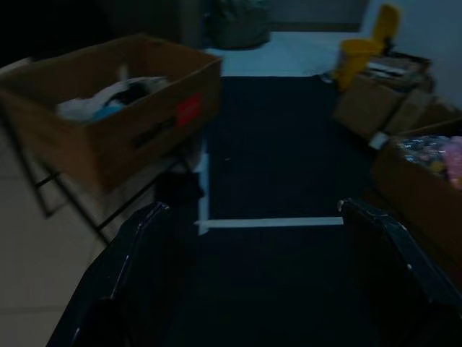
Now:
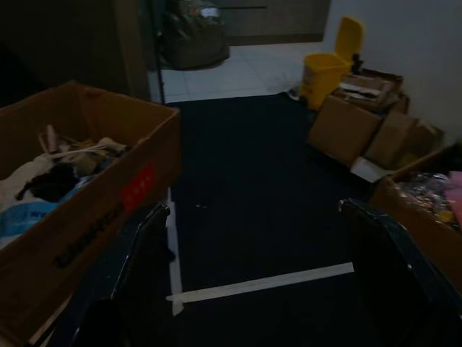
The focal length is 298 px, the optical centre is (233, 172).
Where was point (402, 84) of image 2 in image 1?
[430, 67]
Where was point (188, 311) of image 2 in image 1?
[211, 233]
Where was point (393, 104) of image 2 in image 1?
[417, 84]
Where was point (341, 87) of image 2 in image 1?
[369, 67]
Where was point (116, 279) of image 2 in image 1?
on the gripper
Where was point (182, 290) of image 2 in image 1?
[208, 218]
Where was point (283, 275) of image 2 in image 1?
[295, 218]
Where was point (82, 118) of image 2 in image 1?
[145, 64]
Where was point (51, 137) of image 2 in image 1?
[123, 74]
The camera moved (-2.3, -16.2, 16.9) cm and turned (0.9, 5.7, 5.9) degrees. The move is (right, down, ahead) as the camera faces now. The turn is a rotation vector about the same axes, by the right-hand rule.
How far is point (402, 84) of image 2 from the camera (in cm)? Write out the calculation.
Same point in image 1: (430, 67)
Lens distortion: small
Corrected for the turn = (430, 67) rotated by (-0.9, -5.7, -5.9) degrees = (378, 61)
Parallax in x = 378 - 402 = -24 px
Pixels from centre = 378 - 233 = 145 px
Depth = (focal length * move right - pixels from centre * move ahead) / parallax = (298 * (-2.3) - 145 * 16.9) / (-24) = (-685.4 - 2450.5) / (-24) = -3135.9 / (-24) = 130.7 cm
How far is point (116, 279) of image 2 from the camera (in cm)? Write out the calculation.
Same point in image 1: it moves with the camera, so can't triangulate
Estimated depth ~ 6.8 cm
